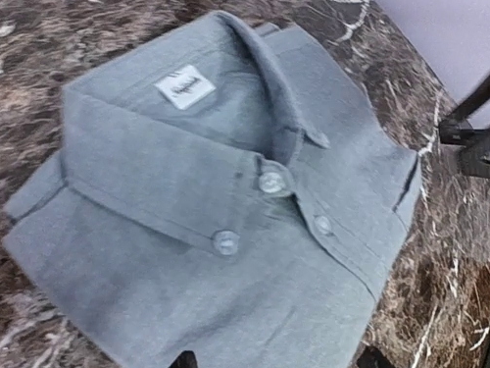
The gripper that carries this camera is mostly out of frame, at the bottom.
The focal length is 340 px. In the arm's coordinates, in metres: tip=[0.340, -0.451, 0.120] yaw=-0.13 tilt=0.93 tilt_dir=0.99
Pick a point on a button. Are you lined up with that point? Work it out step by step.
Button: at (224, 239)
Where the gripper would land if lowered straight down: (201, 346)
Offset right in the picture ≈ 0.004 m
Offset up in the picture ≈ 0.053 m
Picture right, in the arm's axes = (cos(yaw), sin(yaw)) = (cos(-0.13), sin(-0.13)) = (0.992, -0.130)
Picture up, in the arm's axes = (-sin(yaw), cos(yaw)) = (0.130, 0.992)
Move = offset right · picture right + offset up · picture up = 0.004 · (0.992, -0.130) + 0.053 · (0.130, 0.992) = (0.011, 0.052) m
New position = tip + move = (0.340, -0.451) + (0.011, 0.052) = (0.351, -0.399) m
Length of the move = √(0.011² + 0.052²) = 0.053 m
Lined up (within 0.02 m)? 0.053 ≥ 0.02, so no
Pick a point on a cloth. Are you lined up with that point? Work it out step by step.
Cloth: at (218, 214)
Where the gripper would land if lowered straight down: (201, 346)
Offset right in the picture ≈ 0.000 m
Offset up in the picture ≈ 0.065 m
Picture right, in the arm's axes = (cos(yaw), sin(yaw)) = (cos(-0.13), sin(-0.13)) = (0.992, -0.130)
Picture up, in the arm's axes = (-sin(yaw), cos(yaw)) = (0.130, 0.992)
Move = offset right · picture right + offset up · picture up = 0.000 · (0.992, -0.130) + 0.065 · (0.130, 0.992) = (0.008, 0.064) m
New position = tip + move = (0.340, -0.451) + (0.008, 0.064) = (0.348, -0.387) m
Length of the move = √(0.008² + 0.064²) = 0.064 m
Lined up (within 0.02 m)? 0.064 ≥ 0.02, so no
